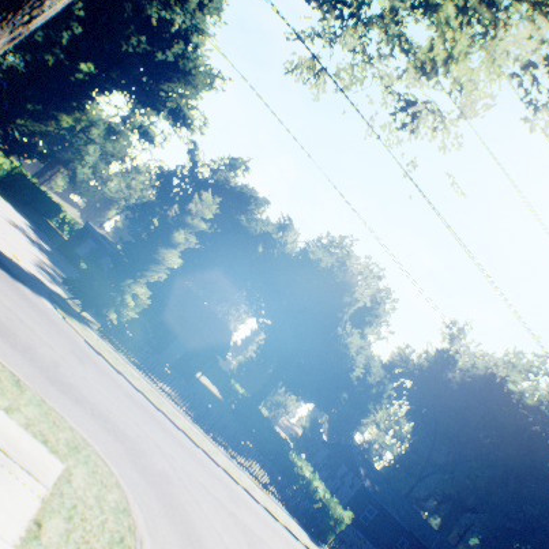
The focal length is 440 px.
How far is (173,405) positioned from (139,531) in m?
14.3

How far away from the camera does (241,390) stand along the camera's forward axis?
54853 millimetres

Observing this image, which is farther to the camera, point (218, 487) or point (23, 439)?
point (218, 487)

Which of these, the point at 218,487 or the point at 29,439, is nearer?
the point at 29,439

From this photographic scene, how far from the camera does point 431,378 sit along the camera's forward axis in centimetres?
6533

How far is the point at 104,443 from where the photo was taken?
1113 cm

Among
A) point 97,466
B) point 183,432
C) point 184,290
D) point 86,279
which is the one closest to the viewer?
point 97,466

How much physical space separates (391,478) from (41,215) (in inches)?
2599

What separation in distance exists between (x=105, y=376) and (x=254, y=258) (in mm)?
34770

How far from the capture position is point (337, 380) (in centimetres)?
3992

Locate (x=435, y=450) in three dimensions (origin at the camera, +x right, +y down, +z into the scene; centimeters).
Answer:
(2556, 2789, 6644)

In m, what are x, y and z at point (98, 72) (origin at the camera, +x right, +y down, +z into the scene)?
(-17.51, -20.21, 45.96)

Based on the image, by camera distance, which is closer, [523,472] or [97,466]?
[97,466]

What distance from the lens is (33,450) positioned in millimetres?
7991

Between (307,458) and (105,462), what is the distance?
61429 mm

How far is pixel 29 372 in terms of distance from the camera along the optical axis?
36.6ft

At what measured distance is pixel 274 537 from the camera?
1728 centimetres

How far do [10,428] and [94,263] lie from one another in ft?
48.0

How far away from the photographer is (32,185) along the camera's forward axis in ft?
151

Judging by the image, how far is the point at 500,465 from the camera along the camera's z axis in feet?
177

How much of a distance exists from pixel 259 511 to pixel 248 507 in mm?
1361

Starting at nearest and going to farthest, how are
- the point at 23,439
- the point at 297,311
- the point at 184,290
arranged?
1. the point at 23,439
2. the point at 184,290
3. the point at 297,311

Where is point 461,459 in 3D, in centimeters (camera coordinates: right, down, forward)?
(2627, 2605, 5859)
